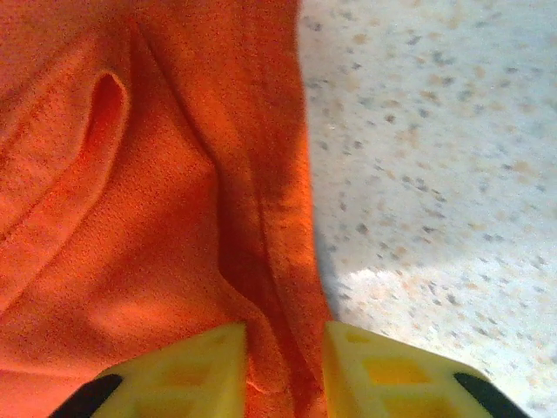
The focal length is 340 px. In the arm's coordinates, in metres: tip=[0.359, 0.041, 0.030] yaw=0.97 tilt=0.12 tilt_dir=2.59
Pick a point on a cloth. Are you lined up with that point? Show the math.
Cloth: pixel (155, 198)
Where the gripper would land: (284, 311)
Error right in the image ≈ -0.036 m
Error up in the image ≈ 0.037 m
Image right, in the arm's axes = (cos(yaw), sin(yaw)) = (cos(0.97), sin(0.97)) = (0.565, 0.825)
Image up, in the arm's axes = (-sin(yaw), cos(yaw)) = (-0.825, 0.565)
Move = error right · image right + error up · image up = -0.036 · (0.565, 0.825) + 0.037 · (-0.825, 0.565) = (-0.051, -0.009) m
Goal = tip + move = (0.359, 0.041) + (-0.051, -0.009) = (0.308, 0.032) m
Length of the move = √((-0.051)² + (-0.009)²) = 0.052 m
Lined up (within 0.02 m)? 0.052 ≥ 0.02, so no
